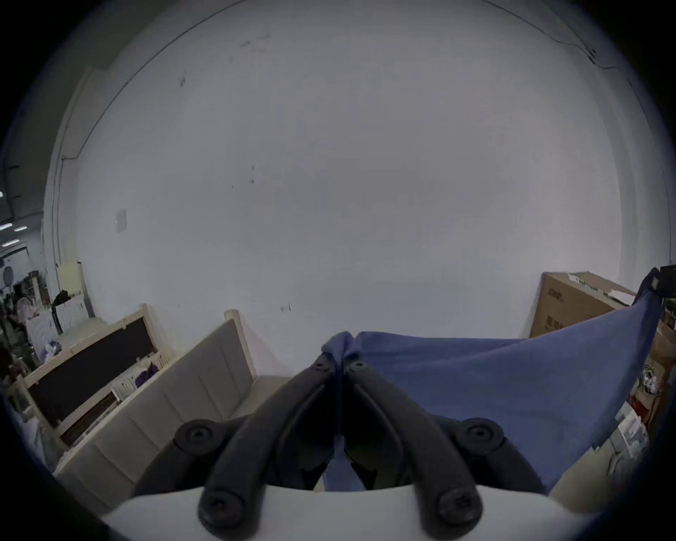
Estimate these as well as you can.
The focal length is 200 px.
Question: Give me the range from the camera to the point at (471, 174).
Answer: 60.4 centimetres

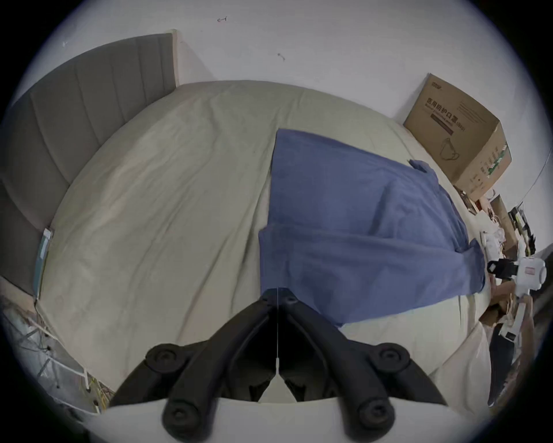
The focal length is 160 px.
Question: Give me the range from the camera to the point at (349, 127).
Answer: 45.3 centimetres

